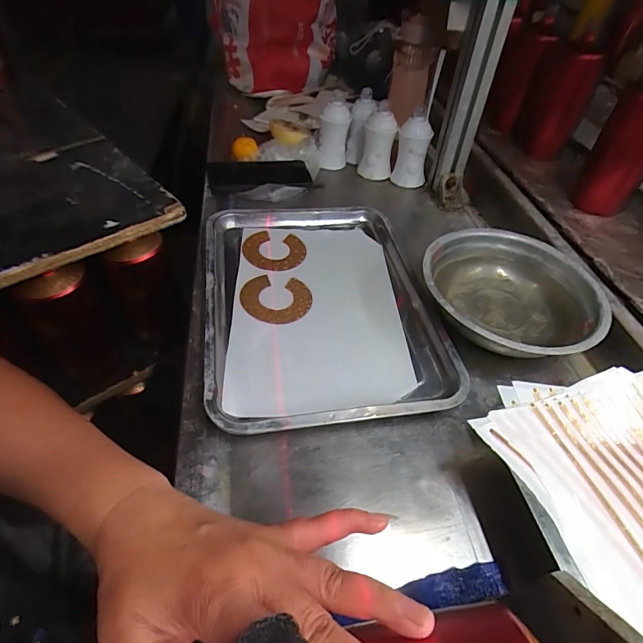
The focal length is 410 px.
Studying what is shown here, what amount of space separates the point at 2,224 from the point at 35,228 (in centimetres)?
3.6

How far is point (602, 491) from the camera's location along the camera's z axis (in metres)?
0.304

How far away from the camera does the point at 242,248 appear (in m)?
0.553

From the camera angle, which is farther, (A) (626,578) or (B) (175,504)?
(A) (626,578)

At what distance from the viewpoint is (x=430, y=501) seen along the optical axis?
0.339 metres

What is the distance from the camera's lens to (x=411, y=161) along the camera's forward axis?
689mm

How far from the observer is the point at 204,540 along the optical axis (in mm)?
206

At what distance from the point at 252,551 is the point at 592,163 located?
2.219 feet

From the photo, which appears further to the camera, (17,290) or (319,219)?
(319,219)

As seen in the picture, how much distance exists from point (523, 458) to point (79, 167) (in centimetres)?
60.8

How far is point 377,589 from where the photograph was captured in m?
0.191

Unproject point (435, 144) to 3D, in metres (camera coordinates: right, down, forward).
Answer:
(0.187, -0.290, 0.667)

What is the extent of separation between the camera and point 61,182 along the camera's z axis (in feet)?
1.696

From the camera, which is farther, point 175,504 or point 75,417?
point 75,417

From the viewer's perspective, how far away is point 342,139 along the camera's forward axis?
2.373ft

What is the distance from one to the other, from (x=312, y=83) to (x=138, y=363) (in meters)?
0.786

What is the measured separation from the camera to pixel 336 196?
0.686 meters

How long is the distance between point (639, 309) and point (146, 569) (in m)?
0.554

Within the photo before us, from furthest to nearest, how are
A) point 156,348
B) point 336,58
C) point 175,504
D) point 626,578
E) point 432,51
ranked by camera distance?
point 336,58 > point 432,51 > point 156,348 > point 626,578 > point 175,504

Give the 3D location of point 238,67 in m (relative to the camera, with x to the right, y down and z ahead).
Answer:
(-0.193, -0.593, 0.951)

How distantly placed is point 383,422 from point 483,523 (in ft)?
0.381

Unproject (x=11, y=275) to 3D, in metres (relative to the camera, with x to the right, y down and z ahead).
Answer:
(-0.292, -0.043, 0.383)

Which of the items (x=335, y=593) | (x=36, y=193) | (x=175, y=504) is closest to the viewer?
(x=335, y=593)
